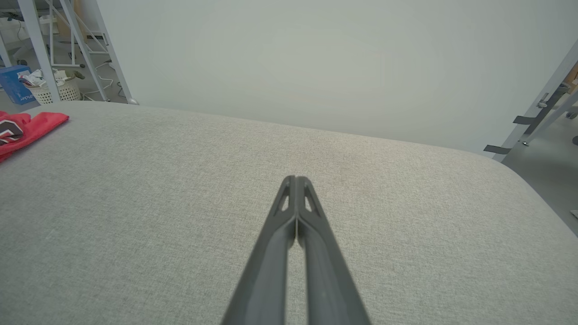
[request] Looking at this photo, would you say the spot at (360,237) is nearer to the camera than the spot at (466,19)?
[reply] yep
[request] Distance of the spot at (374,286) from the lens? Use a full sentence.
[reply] The distance from the camera to the spot at (374,286) comes out to 20.6 cm.
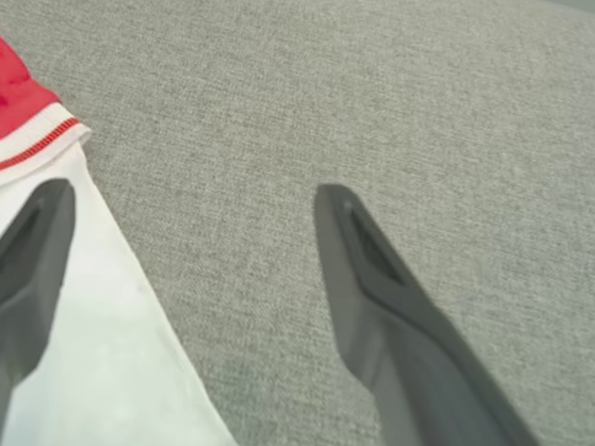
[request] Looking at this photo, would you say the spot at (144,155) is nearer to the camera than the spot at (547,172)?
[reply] yep
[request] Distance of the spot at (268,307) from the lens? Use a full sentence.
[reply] The distance from the camera to the spot at (268,307) comes out to 15.9 cm.
